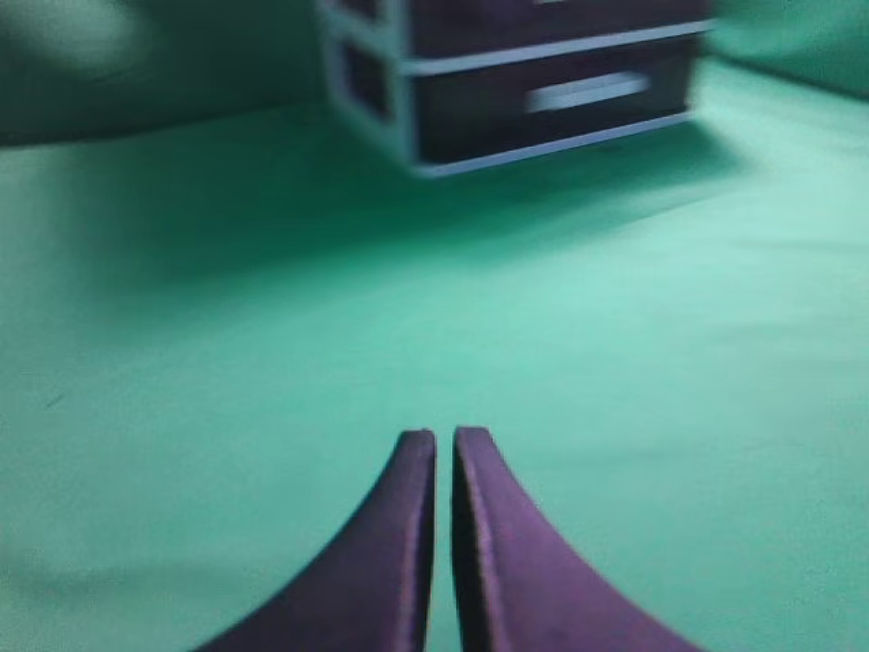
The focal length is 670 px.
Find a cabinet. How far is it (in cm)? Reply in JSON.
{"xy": [409, 95], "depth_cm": 56.3}
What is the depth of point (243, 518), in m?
0.301
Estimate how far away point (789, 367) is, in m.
0.382
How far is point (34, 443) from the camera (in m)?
0.339
